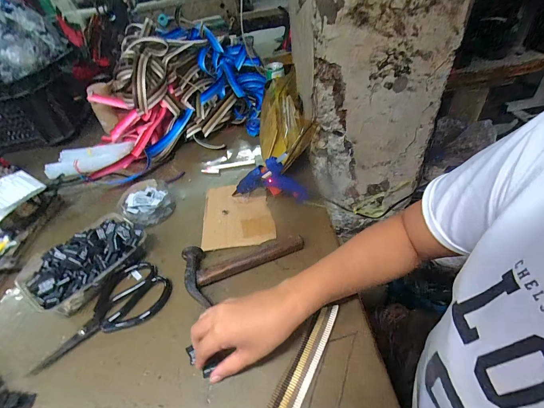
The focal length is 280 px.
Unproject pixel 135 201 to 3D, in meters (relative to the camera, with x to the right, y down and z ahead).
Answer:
(-0.260, -0.004, 0.532)

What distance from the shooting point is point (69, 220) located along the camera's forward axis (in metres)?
0.570

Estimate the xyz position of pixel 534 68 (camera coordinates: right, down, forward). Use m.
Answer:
(0.817, -0.421, 0.870)

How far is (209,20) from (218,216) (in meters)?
1.246

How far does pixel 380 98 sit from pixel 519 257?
1.077 feet

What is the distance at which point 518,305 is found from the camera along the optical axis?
190 mm

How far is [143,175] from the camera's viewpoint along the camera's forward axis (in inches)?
26.72

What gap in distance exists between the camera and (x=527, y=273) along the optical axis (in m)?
0.187

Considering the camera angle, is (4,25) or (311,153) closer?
(311,153)

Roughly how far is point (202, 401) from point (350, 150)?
1.427 ft

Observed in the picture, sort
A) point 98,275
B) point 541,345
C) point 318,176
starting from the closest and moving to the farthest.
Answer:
point 541,345 → point 98,275 → point 318,176

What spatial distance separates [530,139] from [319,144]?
1.229ft

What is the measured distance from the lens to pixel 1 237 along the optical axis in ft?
1.710

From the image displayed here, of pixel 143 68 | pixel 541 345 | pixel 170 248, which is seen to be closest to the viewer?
pixel 541 345

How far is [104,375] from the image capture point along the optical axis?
338 mm

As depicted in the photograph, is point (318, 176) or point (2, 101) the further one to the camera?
point (2, 101)

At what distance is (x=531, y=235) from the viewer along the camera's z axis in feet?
0.617

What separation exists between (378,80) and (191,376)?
48.2cm

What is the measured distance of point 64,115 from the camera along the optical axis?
851 millimetres

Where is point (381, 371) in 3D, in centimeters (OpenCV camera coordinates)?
(12.1, 18.7, 31.1)

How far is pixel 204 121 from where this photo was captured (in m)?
0.746

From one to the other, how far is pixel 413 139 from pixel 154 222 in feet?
1.650

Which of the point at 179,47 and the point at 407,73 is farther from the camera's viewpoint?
the point at 179,47
